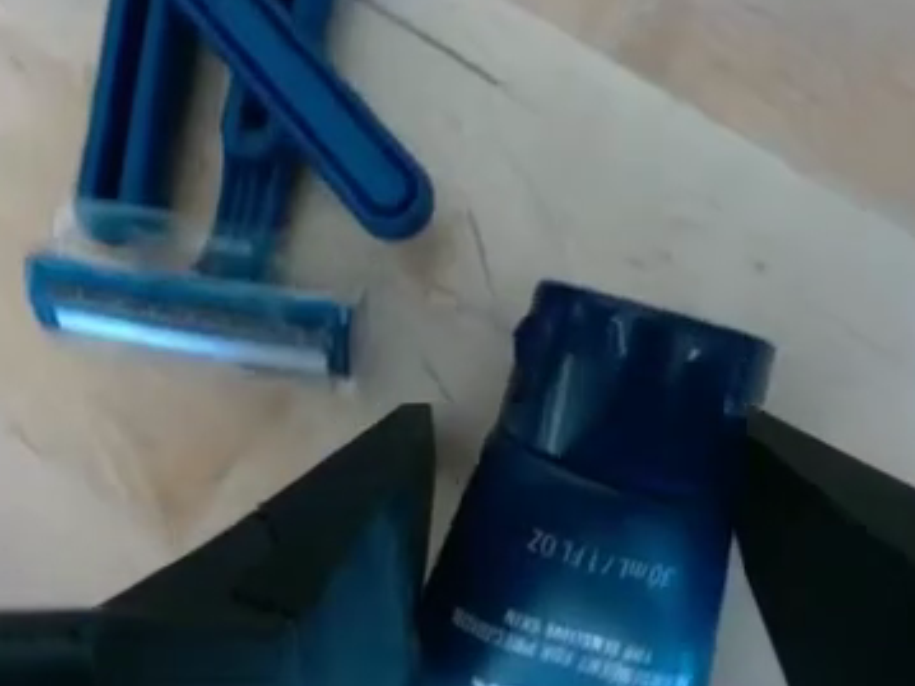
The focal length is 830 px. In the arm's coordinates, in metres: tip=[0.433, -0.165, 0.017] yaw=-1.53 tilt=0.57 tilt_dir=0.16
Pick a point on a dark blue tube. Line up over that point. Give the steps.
Dark blue tube: at (569, 610)
Going straight down, the gripper lands at: (582, 442)
Gap right in the image ≈ -0.002 m
Gap up in the image ≈ -0.018 m
Image right, in the arm's axes = (cos(yaw), sin(yaw)) = (cos(-1.53), sin(-1.53)) = (0.041, -0.999)
Image up, in the arm's axes = (-sin(yaw), cos(yaw)) = (0.999, 0.041)
Move = gap right × image right + gap up × image up = -0.002 × (0.041, -0.999) + (-0.018) × (0.999, 0.041) = (-0.018, 0.001) m
New position = tip + move = (0.433, -0.165) + (-0.018, 0.001) = (0.415, -0.164) m
Length of the move = √((-0.018)² + 0.001²) = 0.018 m
Lined up already (within 0.02 m)? 0.018 < 0.02, so yes
